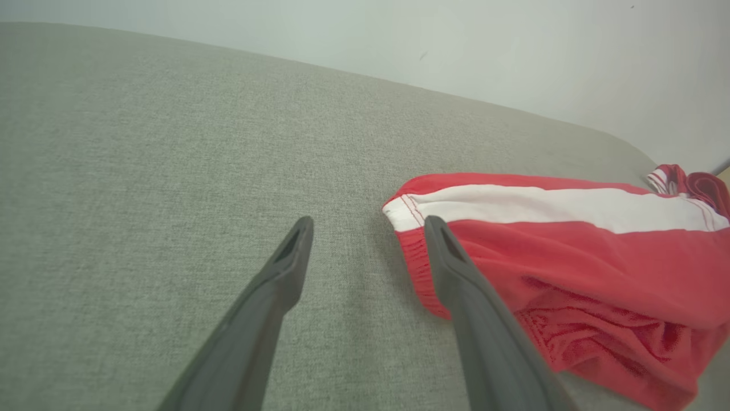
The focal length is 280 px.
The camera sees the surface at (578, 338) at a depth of 14 centimetres.
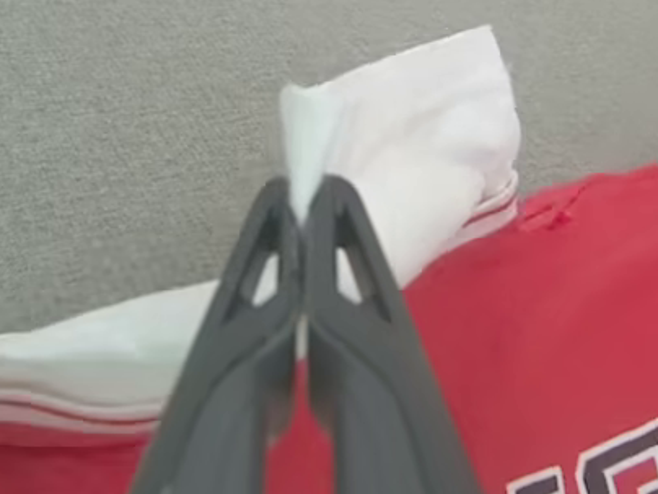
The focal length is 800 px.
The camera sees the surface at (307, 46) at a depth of 32 centimetres.
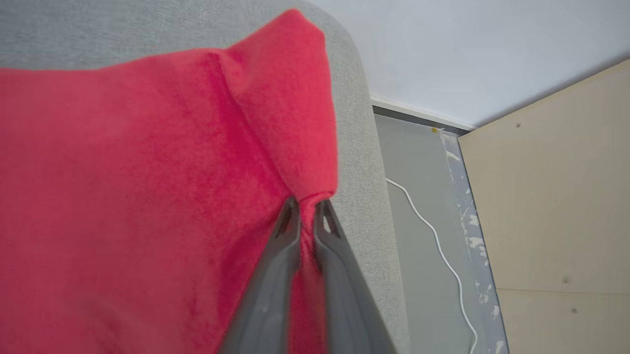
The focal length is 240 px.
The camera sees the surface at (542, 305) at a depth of 69 centimetres.
